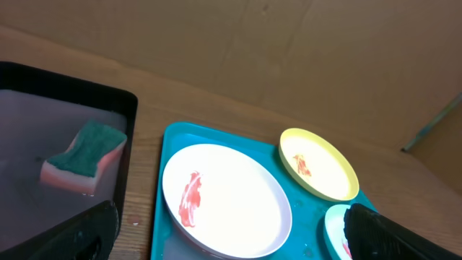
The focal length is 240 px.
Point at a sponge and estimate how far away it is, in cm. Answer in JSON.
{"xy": [73, 170], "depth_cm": 23.7}
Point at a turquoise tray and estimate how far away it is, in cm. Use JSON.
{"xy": [185, 134], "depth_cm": 41.5}
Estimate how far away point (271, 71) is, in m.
0.637
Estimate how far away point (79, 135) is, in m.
0.280
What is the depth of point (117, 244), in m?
0.227
